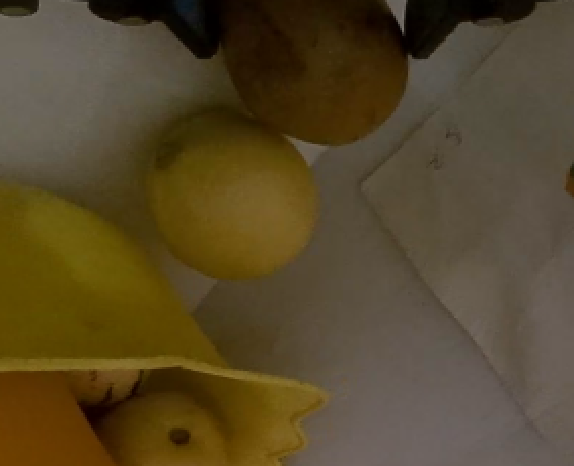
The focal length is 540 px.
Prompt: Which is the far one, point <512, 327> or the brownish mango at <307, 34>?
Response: Point <512, 327>.

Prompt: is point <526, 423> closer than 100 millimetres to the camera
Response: No.

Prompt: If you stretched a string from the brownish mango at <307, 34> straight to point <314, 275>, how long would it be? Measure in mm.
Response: 150 millimetres.

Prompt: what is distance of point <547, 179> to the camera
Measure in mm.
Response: 185 millimetres.

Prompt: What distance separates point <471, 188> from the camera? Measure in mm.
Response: 207 millimetres.

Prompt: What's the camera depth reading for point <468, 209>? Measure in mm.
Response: 207 millimetres.

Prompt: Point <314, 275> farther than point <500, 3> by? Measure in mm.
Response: 171 millimetres.

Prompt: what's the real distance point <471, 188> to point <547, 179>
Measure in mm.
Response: 32 millimetres.

